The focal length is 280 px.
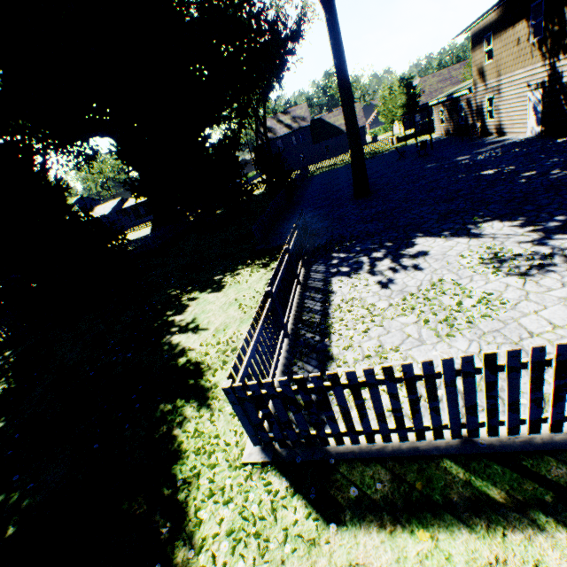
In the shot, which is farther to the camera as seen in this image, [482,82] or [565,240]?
[482,82]

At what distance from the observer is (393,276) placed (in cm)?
716

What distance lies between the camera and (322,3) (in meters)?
13.2

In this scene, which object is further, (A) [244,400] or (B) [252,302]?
(B) [252,302]

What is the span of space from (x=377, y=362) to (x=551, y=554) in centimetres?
268

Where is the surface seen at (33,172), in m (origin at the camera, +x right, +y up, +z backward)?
(-11.57, 5.14, -13.10)

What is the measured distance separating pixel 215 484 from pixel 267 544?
3.59ft

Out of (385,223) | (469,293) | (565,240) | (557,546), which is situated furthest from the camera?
(385,223)

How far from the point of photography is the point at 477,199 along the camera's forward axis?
10.0 m

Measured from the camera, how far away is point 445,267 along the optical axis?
6.79m

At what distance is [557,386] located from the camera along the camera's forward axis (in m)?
2.76

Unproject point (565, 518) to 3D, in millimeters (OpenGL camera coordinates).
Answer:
(2492, -2077, -2504)

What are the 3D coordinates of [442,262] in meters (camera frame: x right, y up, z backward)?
(3.93, 0.51, -7.00)

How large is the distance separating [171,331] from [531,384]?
324 inches

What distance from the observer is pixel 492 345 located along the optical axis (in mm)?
4363

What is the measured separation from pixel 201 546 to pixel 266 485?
35.6 inches

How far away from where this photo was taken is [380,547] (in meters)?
2.73

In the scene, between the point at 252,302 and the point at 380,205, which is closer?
the point at 252,302

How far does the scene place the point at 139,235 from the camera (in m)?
41.4

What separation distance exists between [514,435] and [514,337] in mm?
1784

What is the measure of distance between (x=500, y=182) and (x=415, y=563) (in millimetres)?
12729

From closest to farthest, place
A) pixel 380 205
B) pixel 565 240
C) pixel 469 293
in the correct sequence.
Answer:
pixel 469 293 → pixel 565 240 → pixel 380 205

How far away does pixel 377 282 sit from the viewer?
7.18 meters
